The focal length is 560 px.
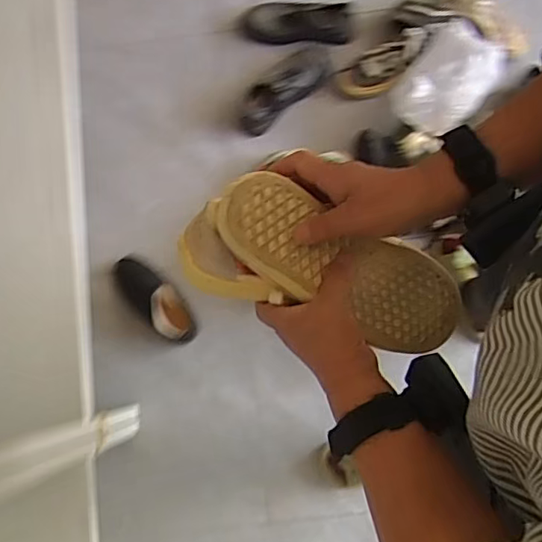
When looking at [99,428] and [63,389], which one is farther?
[63,389]

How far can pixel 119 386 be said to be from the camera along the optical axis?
1.22 m

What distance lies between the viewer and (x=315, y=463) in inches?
47.44

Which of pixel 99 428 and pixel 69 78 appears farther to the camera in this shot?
pixel 69 78

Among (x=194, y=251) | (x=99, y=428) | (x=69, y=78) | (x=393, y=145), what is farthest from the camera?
(x=69, y=78)

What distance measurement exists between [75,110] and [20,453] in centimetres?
86.7

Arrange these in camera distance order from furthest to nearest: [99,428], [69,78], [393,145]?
[69,78]
[393,145]
[99,428]

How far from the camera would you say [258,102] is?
4.123 feet

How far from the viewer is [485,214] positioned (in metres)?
0.40

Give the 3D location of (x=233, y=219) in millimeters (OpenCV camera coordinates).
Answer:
(-29, -40, 431)

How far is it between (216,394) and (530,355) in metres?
1.00

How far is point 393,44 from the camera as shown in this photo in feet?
4.08

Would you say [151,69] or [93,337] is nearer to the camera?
[93,337]

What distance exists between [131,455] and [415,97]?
3.187ft

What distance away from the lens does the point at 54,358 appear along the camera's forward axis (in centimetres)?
138.4

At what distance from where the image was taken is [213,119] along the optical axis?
1390mm

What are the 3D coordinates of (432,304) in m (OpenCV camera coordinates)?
(0.144, 0.029, 0.496)

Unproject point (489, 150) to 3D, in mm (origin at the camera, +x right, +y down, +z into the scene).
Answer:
(161, -89, 411)

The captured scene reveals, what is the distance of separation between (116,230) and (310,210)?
0.99 meters

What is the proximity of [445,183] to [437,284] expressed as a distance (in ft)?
0.39

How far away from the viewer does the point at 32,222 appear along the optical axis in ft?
4.30

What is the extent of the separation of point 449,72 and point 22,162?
0.97m

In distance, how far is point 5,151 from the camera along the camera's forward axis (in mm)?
1275
